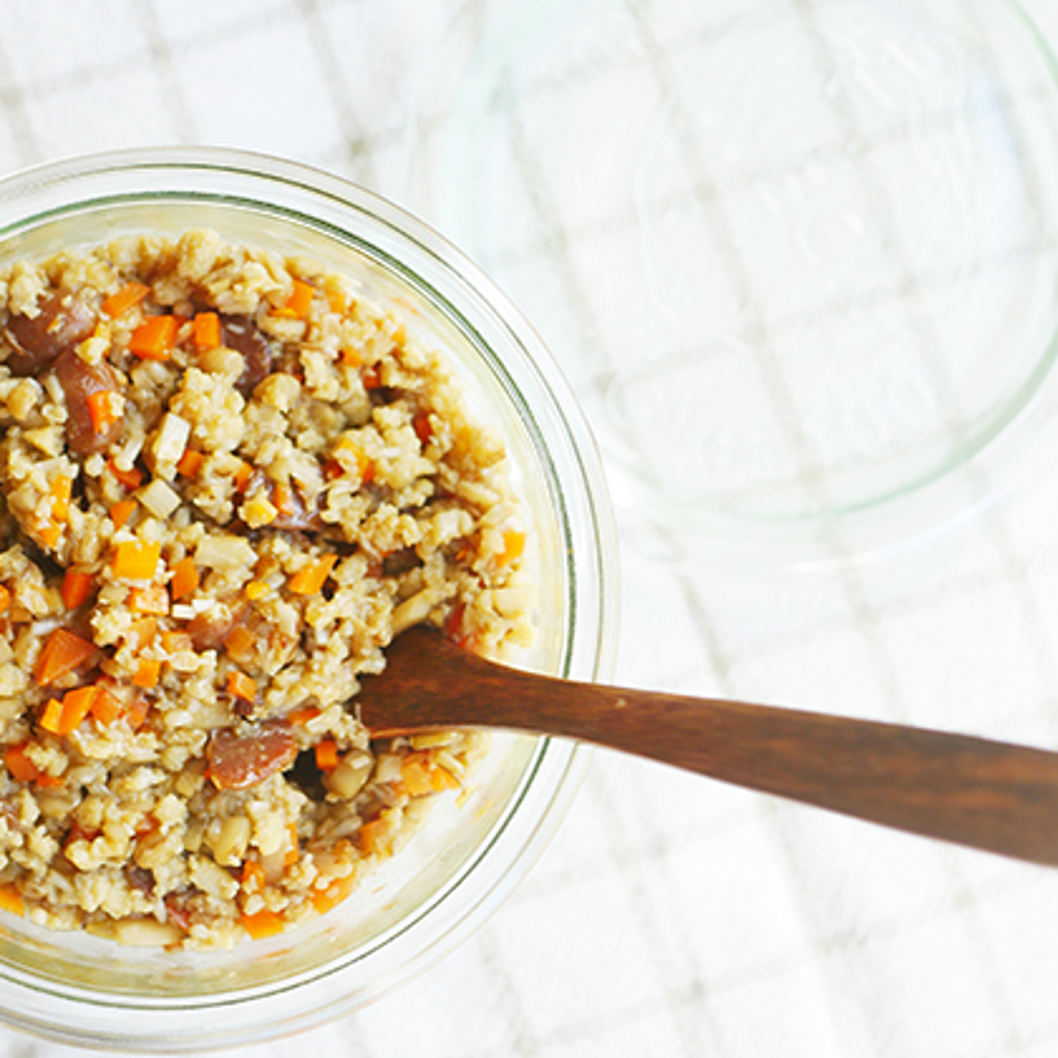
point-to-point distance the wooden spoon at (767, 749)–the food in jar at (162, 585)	75 mm
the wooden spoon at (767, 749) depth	201 mm
